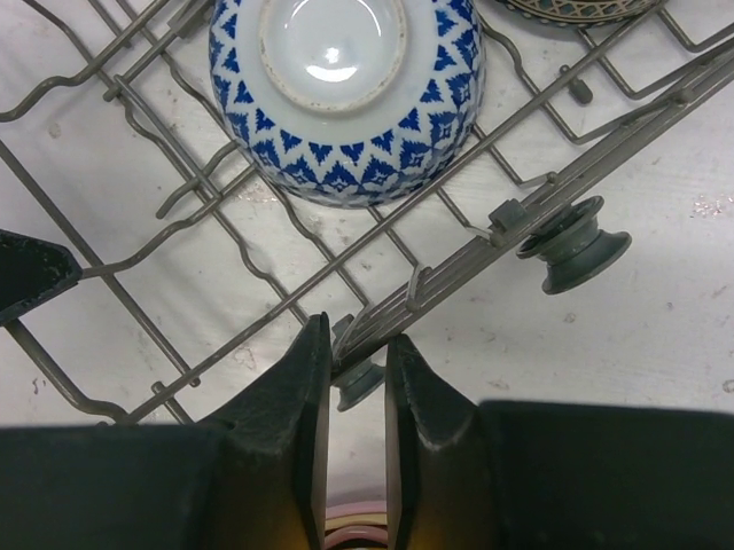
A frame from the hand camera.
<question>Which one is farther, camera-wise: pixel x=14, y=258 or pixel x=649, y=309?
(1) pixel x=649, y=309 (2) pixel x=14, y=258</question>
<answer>1</answer>
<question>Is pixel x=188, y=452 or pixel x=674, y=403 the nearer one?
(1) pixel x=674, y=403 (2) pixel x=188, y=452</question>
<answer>2</answer>
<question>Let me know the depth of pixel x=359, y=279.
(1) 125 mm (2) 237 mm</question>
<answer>2</answer>
